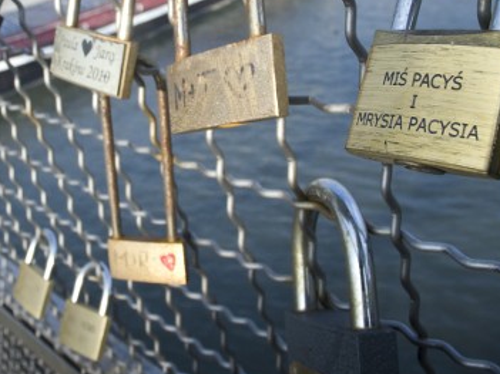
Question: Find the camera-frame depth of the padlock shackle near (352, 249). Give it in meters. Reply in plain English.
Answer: It's 0.337 metres away.

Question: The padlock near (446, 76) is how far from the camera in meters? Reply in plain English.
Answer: Roughly 0.281 metres.

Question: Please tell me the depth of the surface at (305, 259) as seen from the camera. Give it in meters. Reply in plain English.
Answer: Roughly 0.379 metres from the viewpoint.

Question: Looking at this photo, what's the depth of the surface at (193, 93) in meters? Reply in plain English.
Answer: Around 0.346 metres.

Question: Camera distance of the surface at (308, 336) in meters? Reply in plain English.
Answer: It's about 0.342 metres away.

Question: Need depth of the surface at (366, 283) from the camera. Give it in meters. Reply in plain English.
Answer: 0.334 metres or so.

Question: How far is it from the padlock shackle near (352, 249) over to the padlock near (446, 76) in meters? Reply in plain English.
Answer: Roughly 0.081 metres in a straight line.

